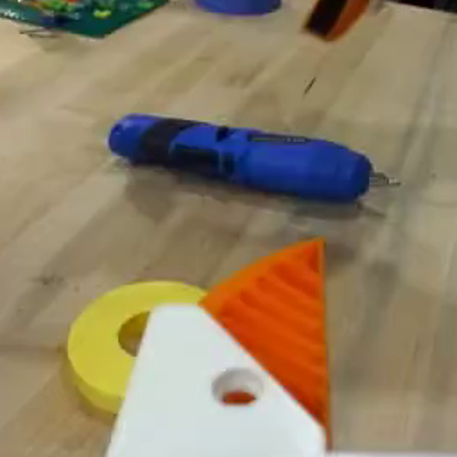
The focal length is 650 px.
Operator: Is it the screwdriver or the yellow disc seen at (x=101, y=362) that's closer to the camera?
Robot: yellow disc
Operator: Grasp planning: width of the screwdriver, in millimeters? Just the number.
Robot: 42
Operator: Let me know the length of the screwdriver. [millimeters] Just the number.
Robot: 231
